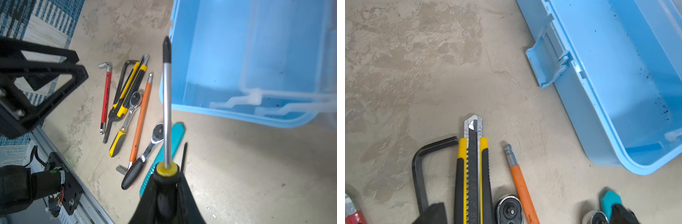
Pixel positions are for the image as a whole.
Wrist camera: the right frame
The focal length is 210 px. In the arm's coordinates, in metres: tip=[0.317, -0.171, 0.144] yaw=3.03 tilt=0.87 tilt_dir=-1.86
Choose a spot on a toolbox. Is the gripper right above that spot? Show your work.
Toolbox: at (579, 115)
Where the gripper would land: (498, 201)
Offset right in the image ≈ 0.080 m
Offset up in the image ≈ 0.077 m
Image right, in the arm's axes = (cos(yaw), sin(yaw)) = (cos(3.03), sin(3.03)) = (-0.994, 0.111)
Image up, in the arm's axes = (-sin(yaw), cos(yaw)) = (-0.111, -0.994)
Move = offset right × image right + offset up × image up = 0.080 × (-0.994, 0.111) + 0.077 × (-0.111, -0.994) = (-0.088, -0.068) m
Target = tip + move = (0.317, -0.171) + (-0.088, -0.068) = (0.229, -0.239) m
Distance to move = √((-0.088)² + (-0.068)²) = 0.111 m
Lined up (within 0.02 m)? 0.111 ≥ 0.02, so no
